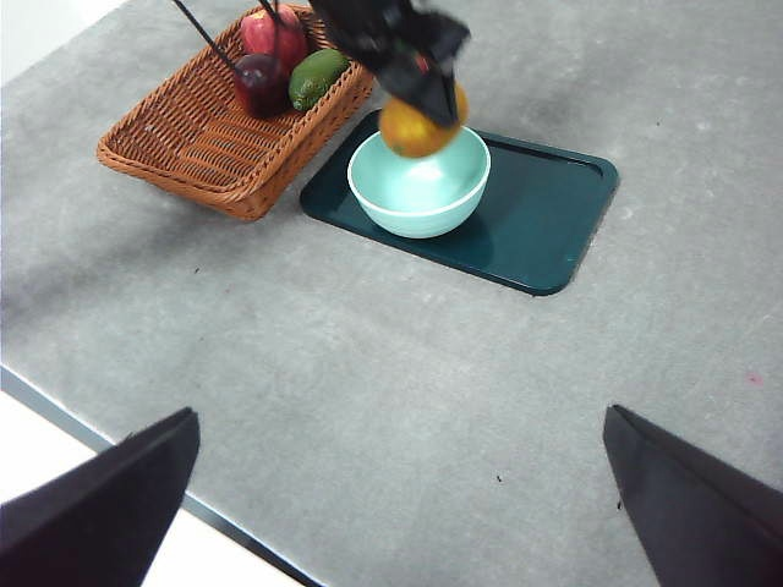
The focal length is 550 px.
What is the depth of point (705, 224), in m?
0.460
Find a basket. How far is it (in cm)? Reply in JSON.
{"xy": [189, 140], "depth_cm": 59.5}
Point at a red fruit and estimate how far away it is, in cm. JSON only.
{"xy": [259, 27], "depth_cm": 59.5}
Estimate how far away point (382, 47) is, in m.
0.378
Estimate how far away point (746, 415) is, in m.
0.364
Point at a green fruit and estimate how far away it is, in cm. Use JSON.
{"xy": [313, 76], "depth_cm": 55.9}
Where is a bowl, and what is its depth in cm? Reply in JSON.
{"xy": [417, 198], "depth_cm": 49.8}
